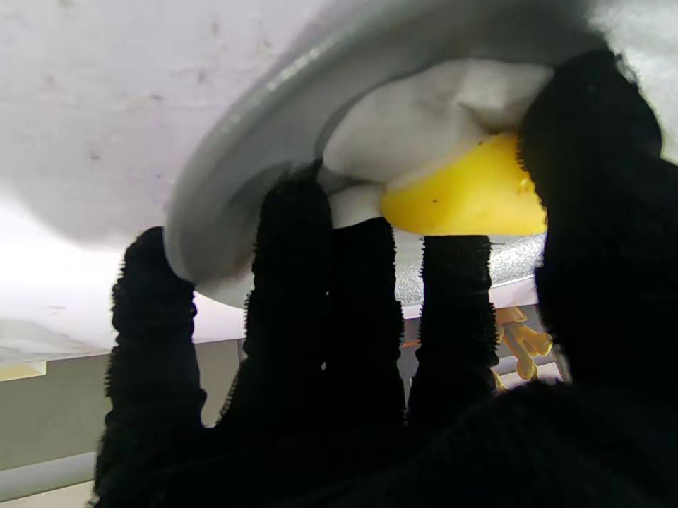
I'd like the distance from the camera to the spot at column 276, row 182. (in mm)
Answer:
98 mm from the camera.
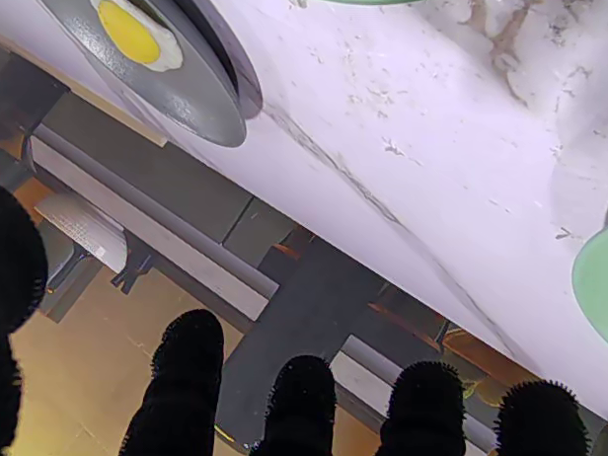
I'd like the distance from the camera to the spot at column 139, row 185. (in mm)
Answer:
647 mm from the camera.
